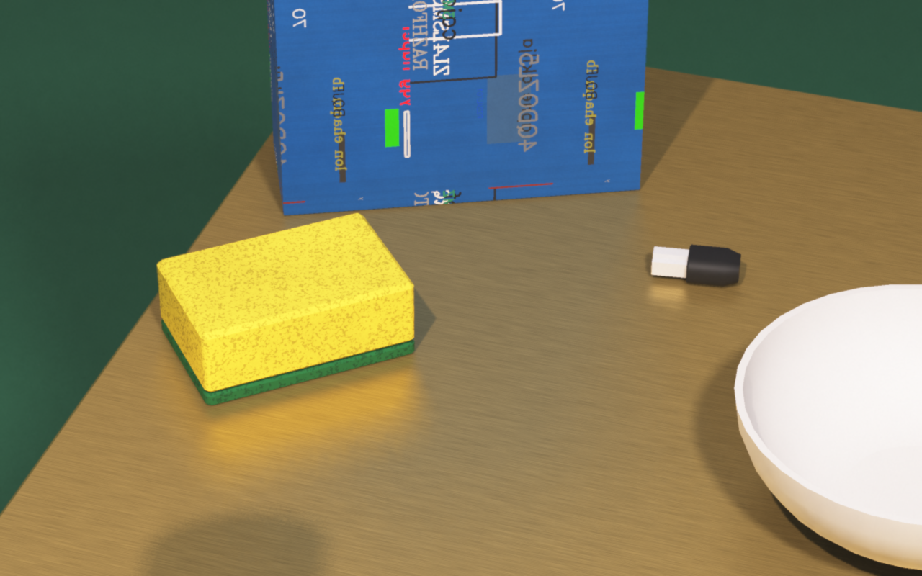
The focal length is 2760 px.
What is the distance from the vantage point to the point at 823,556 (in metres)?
1.02

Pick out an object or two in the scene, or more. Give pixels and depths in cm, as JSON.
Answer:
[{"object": "sponge", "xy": [285, 308], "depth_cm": 109.3}]

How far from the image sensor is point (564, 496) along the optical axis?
1.05m

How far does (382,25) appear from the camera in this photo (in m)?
1.16

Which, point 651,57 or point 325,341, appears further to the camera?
point 651,57

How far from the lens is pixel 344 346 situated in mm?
1109

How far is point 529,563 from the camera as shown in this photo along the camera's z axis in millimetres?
1022

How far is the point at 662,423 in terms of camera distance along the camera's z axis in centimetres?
109.0

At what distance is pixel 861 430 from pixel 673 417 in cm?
7.4

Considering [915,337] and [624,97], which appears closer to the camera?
[915,337]

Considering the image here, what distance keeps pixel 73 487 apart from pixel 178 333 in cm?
8.7

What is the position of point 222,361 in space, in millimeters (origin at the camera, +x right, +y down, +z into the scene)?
(-94, 29, 1088)

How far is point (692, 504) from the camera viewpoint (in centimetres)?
104.9

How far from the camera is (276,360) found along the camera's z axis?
1.10m

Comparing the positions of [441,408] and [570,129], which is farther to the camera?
[570,129]

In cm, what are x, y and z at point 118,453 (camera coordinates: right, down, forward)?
(-13.4, 6.4, 107.4)

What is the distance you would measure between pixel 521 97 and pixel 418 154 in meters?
0.05

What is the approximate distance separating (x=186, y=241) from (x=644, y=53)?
46.90 inches
